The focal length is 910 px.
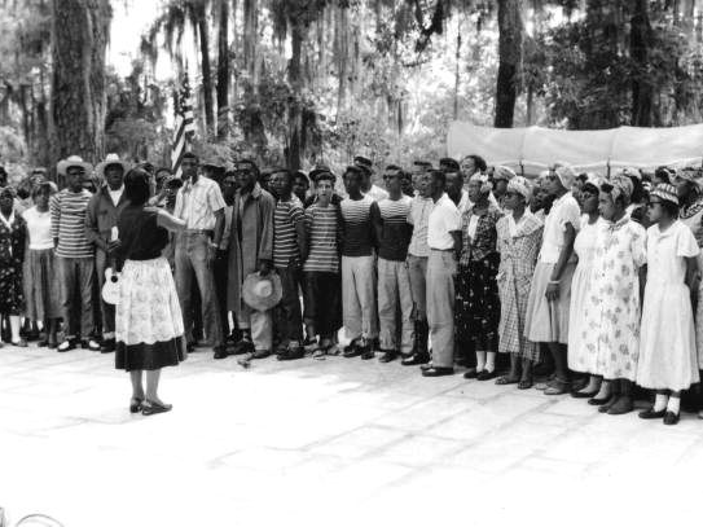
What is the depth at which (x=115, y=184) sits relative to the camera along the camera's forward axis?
29.7ft

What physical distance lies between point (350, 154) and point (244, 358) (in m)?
14.7

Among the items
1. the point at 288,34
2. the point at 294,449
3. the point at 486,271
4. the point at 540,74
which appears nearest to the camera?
the point at 294,449

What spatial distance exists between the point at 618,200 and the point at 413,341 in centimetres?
264

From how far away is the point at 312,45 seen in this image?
63.7ft

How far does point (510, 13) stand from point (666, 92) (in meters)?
4.25

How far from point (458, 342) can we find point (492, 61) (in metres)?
22.5

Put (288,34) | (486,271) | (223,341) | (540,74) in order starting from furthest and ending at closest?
(288,34) → (540,74) → (223,341) → (486,271)

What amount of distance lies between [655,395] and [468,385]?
1515mm

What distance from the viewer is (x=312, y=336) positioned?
9431mm

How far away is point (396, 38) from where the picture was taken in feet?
48.4

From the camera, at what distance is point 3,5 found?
66.3 ft

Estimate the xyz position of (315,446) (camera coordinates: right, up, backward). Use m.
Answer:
(-0.23, -1.14, -5.70)

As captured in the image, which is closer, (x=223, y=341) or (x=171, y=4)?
(x=223, y=341)

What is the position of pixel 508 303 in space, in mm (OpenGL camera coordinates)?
(1287, -330, -7484)

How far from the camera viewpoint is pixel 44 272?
9.80 m

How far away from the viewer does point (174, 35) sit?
2202 centimetres

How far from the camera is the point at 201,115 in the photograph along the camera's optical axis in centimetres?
2315

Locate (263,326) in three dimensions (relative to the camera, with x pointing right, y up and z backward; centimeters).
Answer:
(-86, -62, -896)

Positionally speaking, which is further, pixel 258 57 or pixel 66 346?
pixel 258 57

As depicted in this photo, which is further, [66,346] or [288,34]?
[288,34]

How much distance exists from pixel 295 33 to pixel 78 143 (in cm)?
714

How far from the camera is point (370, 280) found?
8718 millimetres
